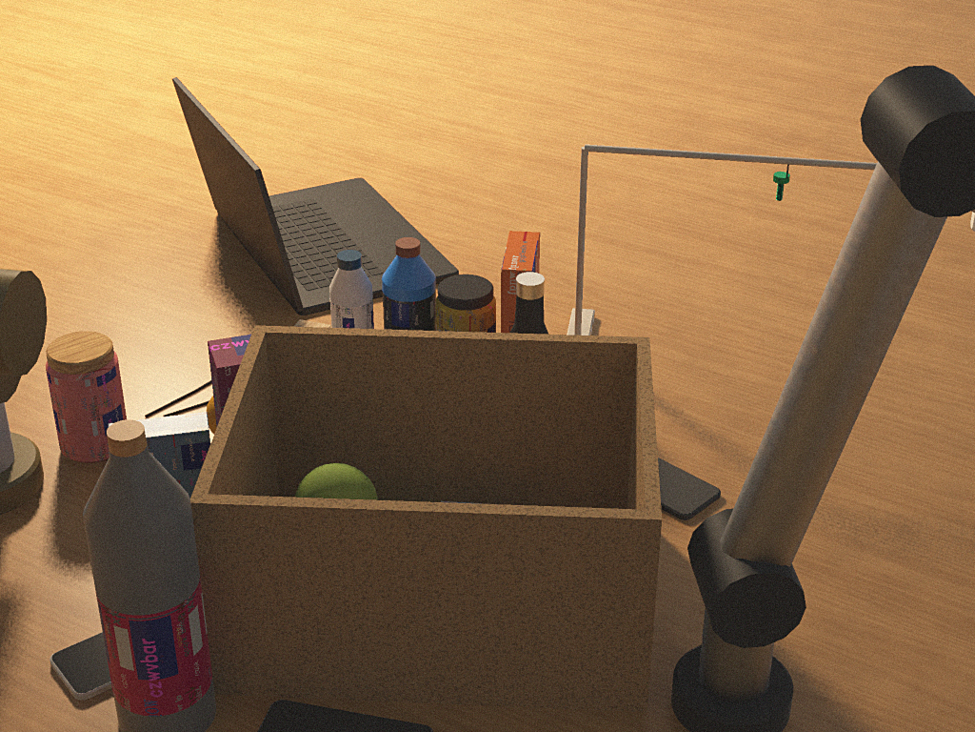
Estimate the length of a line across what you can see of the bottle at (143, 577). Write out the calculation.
Physical size ≈ 8.5 cm
Edge pixels: (94, 584), (198, 571)
Size in the image = √((198 − 94)² + (584 − 571)²) = 105 px
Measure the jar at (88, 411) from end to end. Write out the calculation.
Physical size ≈ 14.8 cm
Edge pixels: (77, 331), (96, 461)
Size in the image = √((96 − 77)² + (461 − 331)²) = 131 px
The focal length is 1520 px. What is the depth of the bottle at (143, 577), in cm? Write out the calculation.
Distance = focal length × physical size / size in the image = 1520 × 8.5 / 105 = 123.0 cm
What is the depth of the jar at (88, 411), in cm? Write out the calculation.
Distance = focal length × physical size / size in the image = 1520 × 14.8 / 131 = 171.7 cm
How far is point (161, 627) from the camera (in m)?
1.28
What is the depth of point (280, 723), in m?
1.36
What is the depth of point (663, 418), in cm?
179.7
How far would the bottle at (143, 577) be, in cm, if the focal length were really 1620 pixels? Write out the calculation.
Distance = focal length × physical size / size in the image = 1620 × 8.5 / 105 = 131.1 cm
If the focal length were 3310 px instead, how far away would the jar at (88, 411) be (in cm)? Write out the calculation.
Distance = focal length × physical size / size in the image = 3310 × 14.8 / 131 = 374.0 cm
